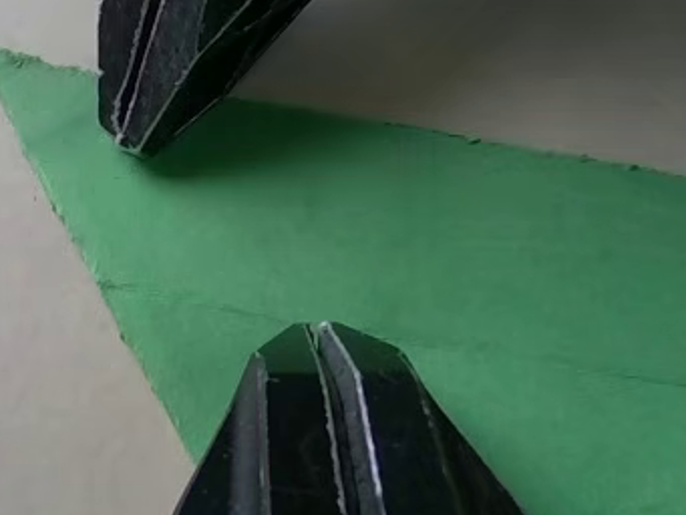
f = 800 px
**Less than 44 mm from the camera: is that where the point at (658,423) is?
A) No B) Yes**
A

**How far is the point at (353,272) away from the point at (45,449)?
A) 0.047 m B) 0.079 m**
A

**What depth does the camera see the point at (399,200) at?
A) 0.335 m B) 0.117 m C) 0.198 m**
B

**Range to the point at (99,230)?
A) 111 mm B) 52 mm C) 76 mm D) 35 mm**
A

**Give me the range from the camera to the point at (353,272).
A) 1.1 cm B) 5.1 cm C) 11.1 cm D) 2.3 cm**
C

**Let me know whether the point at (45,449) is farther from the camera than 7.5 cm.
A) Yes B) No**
A

